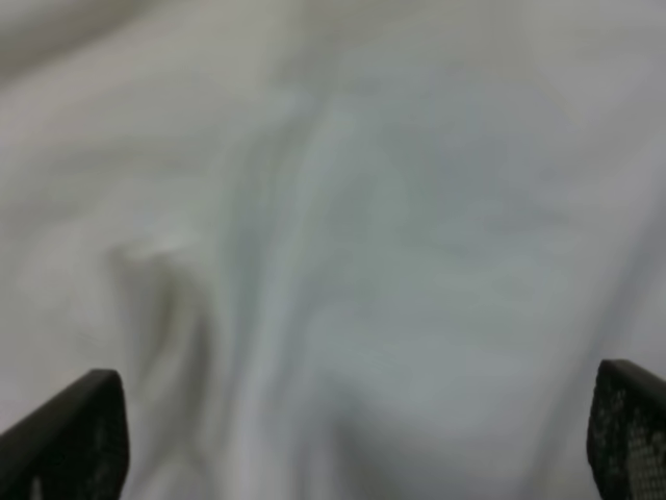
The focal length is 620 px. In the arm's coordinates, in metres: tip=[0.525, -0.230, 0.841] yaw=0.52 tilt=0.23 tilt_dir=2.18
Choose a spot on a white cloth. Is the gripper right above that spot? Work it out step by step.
White cloth: at (352, 234)
Going straight down, the gripper lands at: (350, 311)
Error right in the image: about 0.001 m
Error up in the image: about 0.024 m
Image right, in the arm's axes = (cos(yaw), sin(yaw)) = (cos(0.52), sin(0.52)) = (0.868, 0.497)
Image up, in the arm's axes = (-sin(yaw), cos(yaw)) = (-0.497, 0.868)
Move = error right * image right + error up * image up = 0.001 * (0.868, 0.497) + 0.024 * (-0.497, 0.868) = (-0.011, 0.021) m
Goal = tip + move = (0.525, -0.230) + (-0.011, 0.021) = (0.514, -0.209) m
Length of the move = sqrt((-0.011)^2 + 0.021^2) = 0.024 m
Lined up (within 0.02 m)? 0.024 >= 0.02, so no
